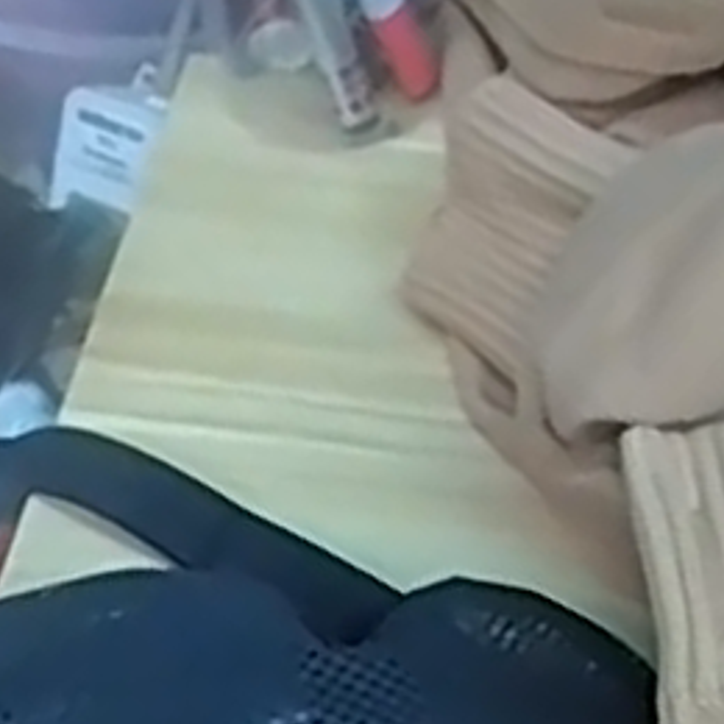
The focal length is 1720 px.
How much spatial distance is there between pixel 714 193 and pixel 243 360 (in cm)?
18.7

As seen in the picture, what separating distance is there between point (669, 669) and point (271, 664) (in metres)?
0.100

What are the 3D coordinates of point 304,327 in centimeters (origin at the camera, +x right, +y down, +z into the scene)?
(-2.0, -1.2, 59.0)

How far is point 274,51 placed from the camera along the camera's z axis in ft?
2.164

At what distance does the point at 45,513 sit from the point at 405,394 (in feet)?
0.410

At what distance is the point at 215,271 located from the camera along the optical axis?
1.976 ft

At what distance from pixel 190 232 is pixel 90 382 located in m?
0.072

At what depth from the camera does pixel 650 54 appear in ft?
1.686

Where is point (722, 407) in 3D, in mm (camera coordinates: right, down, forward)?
(94, 12, 454)

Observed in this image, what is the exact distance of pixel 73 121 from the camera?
0.702 m

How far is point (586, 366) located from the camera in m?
0.463

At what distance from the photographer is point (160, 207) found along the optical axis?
0.624m

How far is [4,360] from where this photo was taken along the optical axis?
2.243ft

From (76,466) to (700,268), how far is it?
0.215 metres

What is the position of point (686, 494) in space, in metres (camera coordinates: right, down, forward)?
(0.084, 0.034, 0.447)

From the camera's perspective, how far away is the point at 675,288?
0.454 metres

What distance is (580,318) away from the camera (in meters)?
0.470
